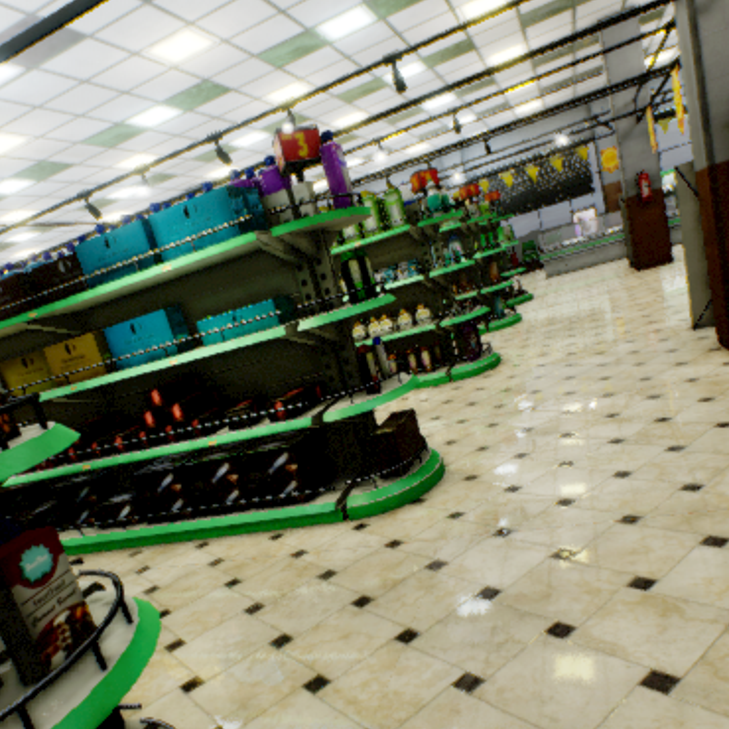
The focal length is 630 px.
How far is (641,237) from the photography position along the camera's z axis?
14.4 m

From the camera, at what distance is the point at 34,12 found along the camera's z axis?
6.92 meters

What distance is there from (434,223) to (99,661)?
7117mm

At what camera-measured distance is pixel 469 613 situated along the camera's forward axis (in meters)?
2.65

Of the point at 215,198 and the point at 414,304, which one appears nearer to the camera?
the point at 215,198

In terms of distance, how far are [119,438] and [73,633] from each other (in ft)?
10.7

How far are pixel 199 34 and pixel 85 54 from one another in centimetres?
147

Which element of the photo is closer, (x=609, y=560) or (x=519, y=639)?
(x=519, y=639)

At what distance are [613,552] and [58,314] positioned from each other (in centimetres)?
419

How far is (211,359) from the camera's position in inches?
191

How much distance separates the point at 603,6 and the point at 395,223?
8263mm

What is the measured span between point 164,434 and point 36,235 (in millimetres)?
15145

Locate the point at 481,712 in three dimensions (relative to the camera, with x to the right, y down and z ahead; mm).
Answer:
(399, 1185, 2026)

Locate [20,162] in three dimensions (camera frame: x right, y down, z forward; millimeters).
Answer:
(-5984, -3427, 11155)

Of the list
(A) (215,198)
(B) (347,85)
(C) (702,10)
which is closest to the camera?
(A) (215,198)

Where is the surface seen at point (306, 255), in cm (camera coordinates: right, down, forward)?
(-41, -72, 448)

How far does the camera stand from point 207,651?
9.40ft

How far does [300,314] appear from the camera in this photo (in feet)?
15.0

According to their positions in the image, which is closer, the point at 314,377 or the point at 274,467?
the point at 274,467

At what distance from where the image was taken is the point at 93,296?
170 inches

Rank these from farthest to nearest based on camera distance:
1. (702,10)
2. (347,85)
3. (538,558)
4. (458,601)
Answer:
(347,85) → (702,10) → (538,558) → (458,601)

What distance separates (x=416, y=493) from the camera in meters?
4.20

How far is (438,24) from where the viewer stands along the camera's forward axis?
11224mm
